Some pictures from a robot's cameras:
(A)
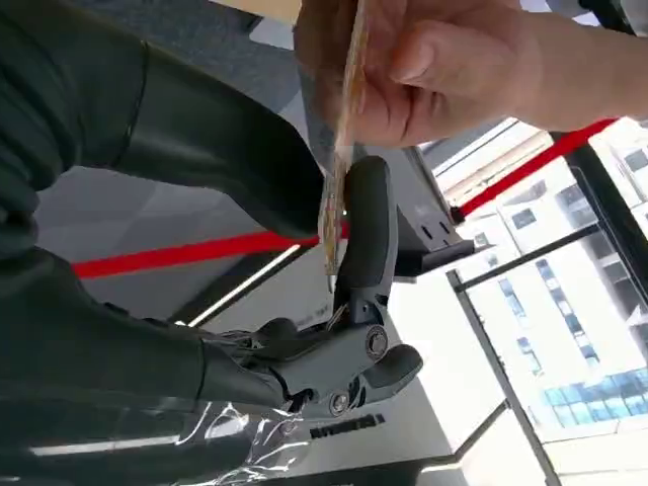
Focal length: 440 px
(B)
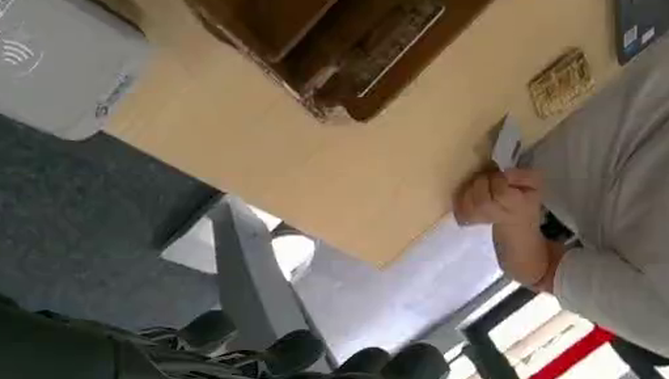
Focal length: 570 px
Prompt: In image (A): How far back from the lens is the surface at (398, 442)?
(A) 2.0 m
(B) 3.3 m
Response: (B) 3.3 m

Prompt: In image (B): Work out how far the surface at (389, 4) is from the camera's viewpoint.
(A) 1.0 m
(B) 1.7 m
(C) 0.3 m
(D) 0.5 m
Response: (C) 0.3 m

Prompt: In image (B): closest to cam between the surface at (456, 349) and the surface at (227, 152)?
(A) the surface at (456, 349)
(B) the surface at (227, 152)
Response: (B) the surface at (227, 152)

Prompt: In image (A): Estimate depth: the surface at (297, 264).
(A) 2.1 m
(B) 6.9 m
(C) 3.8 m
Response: (C) 3.8 m

